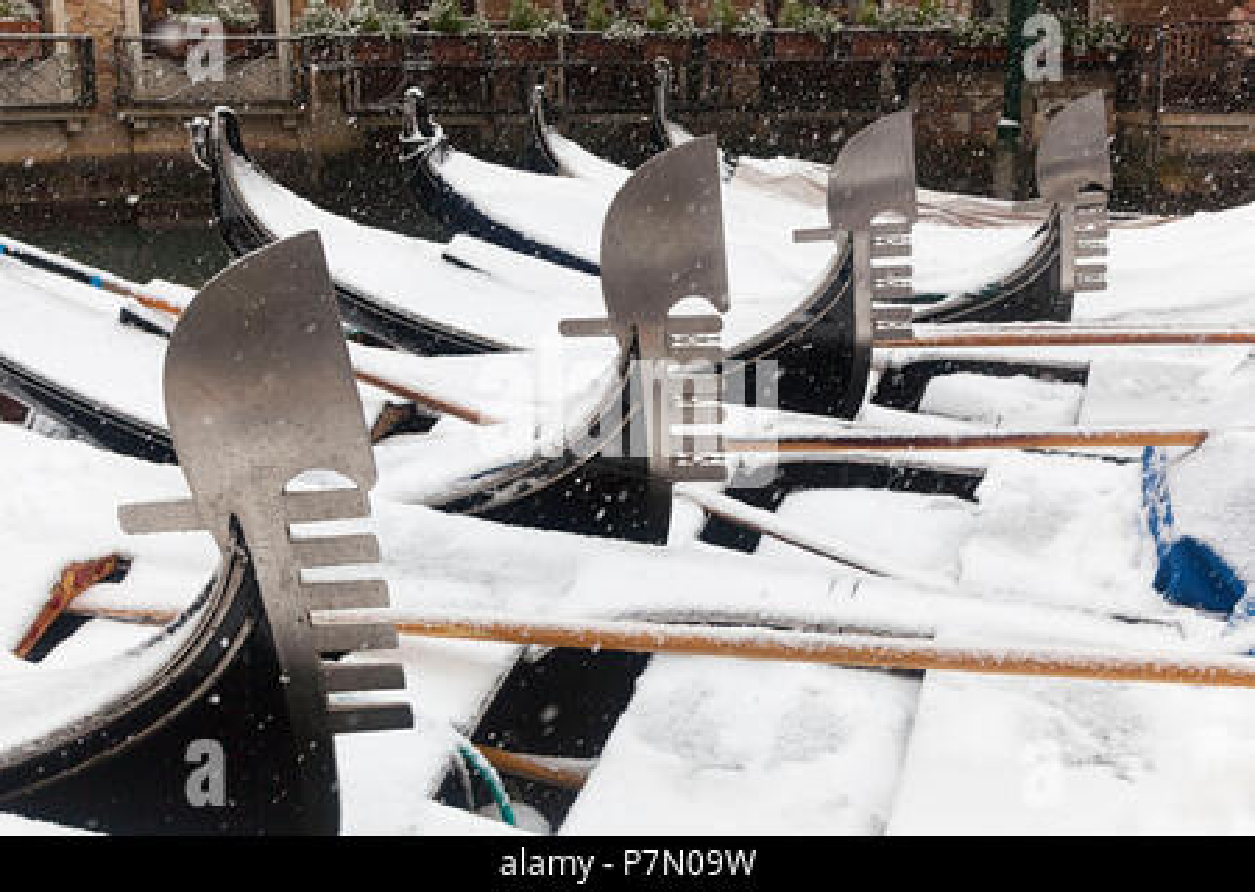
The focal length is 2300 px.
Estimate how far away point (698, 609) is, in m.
4.04
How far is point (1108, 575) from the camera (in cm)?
441.7
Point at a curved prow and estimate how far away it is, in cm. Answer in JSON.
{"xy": [255, 472], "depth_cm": 336.2}
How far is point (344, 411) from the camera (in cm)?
335.3
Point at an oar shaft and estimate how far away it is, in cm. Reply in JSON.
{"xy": [815, 650], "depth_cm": 376.1}
